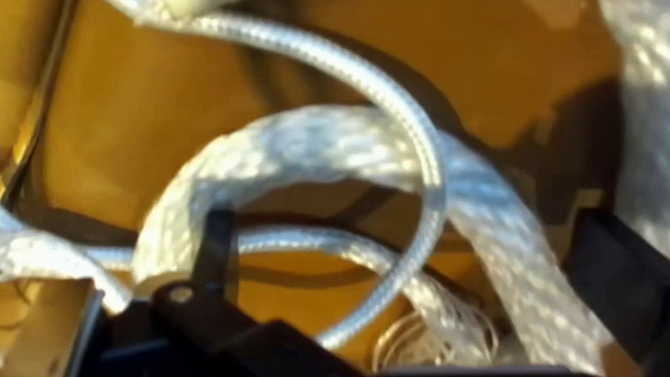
For the point at (422,152) versus the point at (115,104), the deeper object is the point at (115,104).
In this photo, of the point at (222,198) and the point at (349,292), the one closer to the camera is the point at (222,198).
The point at (78,241) is more remote from the camera than the point at (615,255) by 53 millimeters.
The z-distance from the camera to the point at (46,121) is 182 millimeters.
From the point at (46,121) to the point at (349,292) it is 106 millimeters.
The vector from the point at (615,255) to the point at (115,104) has a length of 137 millimeters.
